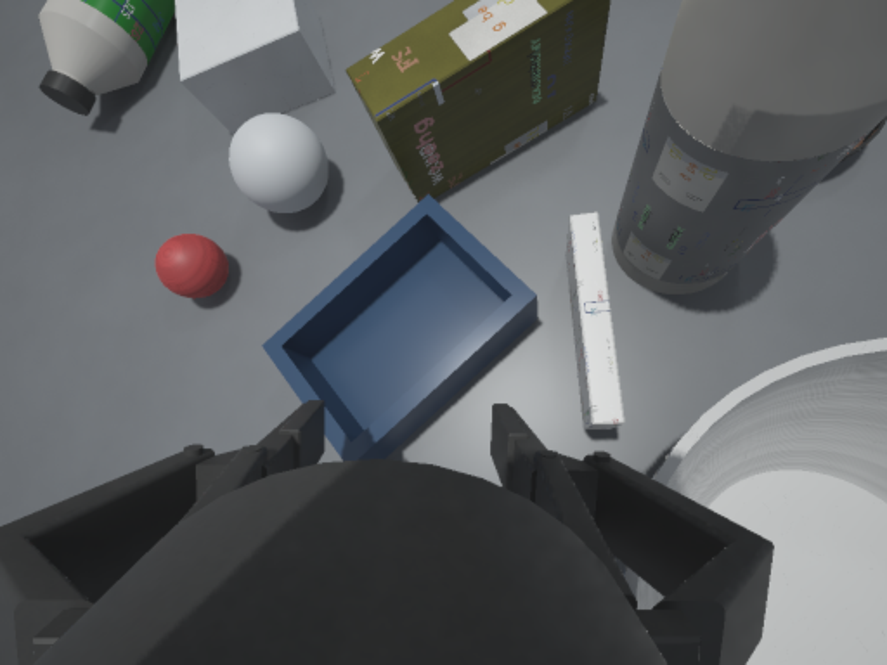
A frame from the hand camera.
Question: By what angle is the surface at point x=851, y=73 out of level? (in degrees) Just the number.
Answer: 64

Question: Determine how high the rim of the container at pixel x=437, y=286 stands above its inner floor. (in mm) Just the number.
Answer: 29

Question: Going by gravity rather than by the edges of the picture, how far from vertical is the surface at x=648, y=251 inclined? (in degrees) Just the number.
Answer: 0

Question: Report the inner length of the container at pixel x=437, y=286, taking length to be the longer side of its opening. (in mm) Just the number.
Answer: 101

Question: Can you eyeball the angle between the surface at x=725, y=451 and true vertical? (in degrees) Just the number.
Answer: 29

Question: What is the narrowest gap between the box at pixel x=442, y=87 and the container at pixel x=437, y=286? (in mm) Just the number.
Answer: 21

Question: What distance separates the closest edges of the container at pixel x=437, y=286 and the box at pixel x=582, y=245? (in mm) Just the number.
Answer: 17

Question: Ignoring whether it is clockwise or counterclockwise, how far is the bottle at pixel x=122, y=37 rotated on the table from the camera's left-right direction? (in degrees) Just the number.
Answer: 73

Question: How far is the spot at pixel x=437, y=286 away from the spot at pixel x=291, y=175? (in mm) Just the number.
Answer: 104

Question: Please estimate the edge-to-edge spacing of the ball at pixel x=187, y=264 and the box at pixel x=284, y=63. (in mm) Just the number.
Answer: 95

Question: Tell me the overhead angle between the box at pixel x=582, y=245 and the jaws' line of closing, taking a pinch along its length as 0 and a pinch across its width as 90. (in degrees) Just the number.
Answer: 88

